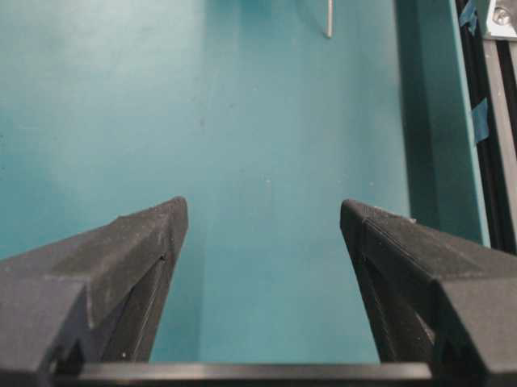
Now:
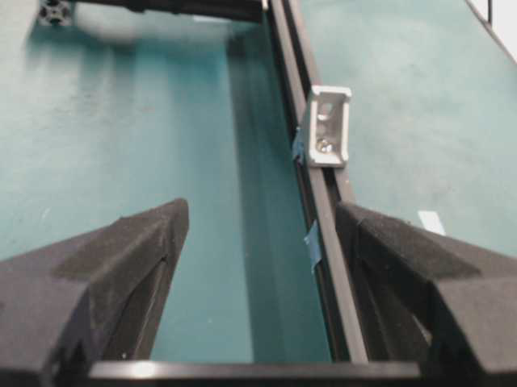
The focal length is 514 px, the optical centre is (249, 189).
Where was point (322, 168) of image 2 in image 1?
[496, 41]
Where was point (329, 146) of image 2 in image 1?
[507, 17]
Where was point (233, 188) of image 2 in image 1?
[393, 53]
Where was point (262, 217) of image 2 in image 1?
[421, 85]
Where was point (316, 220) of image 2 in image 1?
[486, 98]
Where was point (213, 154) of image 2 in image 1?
[372, 14]
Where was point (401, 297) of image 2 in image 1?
on the gripper
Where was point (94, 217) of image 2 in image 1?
[262, 79]
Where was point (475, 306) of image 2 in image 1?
on the gripper
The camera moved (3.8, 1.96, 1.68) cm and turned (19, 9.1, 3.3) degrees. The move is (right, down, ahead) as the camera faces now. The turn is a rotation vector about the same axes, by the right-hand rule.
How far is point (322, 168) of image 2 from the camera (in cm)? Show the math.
Match in image 1: (496, 41)
Lens distortion: small
Corrected for the turn = (496, 41) rotated by (-19, -9.1, -3.3) degrees = (391, 209)
Parallax in x = 391 - 322 = 69 px
Pixels from centre = 391 - 249 = 142 px
Depth = (focal length * move right - pixels from centre * move ahead) / parallax = (514 * 3.8 - 142 * 1.68) / 69 = (1953.2 - 238.56) / 69 = 1714.64 / 69 = 24.8 cm
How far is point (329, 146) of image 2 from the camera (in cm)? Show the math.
Match in image 1: (507, 17)
Lens distortion: small
Corrected for the turn = (507, 17) rotated by (-19, -9.1, -3.3) degrees = (396, 188)
Parallax in x = 396 - 329 = 67 px
Pixels from centre = 396 - 249 = 147 px
Depth = (focal length * move right - pixels from centre * move ahead) / parallax = (514 * 3.8 - 147 * 1.68) / 67 = (1953.2 - 246.96) / 67 = 1706.24 / 67 = 25.5 cm
